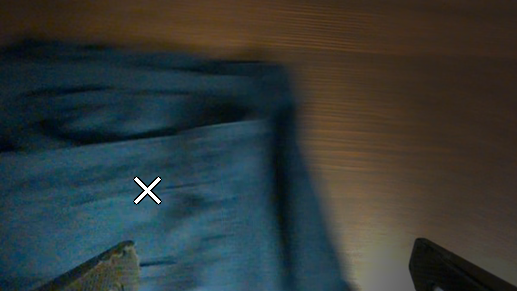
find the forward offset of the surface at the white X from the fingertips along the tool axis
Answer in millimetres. ~117 mm.
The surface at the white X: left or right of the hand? Left.
